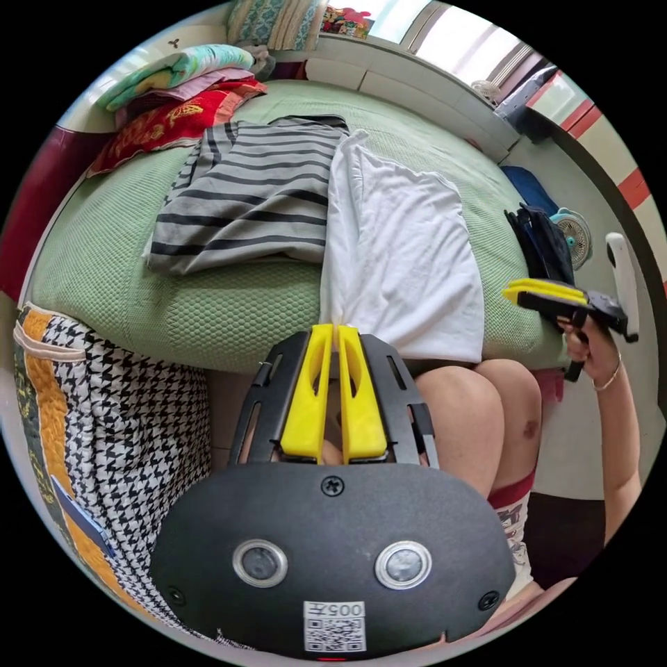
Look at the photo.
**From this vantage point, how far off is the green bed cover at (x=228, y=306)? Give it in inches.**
7.8 in.

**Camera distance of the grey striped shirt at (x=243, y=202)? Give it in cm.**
18.4 cm.

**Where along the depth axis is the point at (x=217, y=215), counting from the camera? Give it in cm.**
17.1 cm.

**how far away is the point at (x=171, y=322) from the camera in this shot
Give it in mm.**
179 mm.

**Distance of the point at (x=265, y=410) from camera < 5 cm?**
Nope.

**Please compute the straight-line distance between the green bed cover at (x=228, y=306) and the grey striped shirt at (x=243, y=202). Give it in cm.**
12.6 cm.

